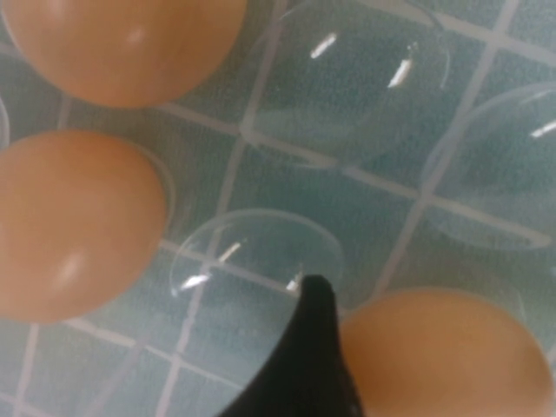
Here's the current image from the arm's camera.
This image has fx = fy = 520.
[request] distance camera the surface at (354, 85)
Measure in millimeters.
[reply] roughly 125 millimeters
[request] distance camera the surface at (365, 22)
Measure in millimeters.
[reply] roughly 120 millimeters
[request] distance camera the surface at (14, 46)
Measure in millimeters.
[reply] roughly 138 millimeters
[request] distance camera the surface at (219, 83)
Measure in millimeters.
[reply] roughly 132 millimeters
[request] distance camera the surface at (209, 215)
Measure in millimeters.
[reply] roughly 146 millimeters
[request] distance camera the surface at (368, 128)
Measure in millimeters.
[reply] roughly 128 millimeters
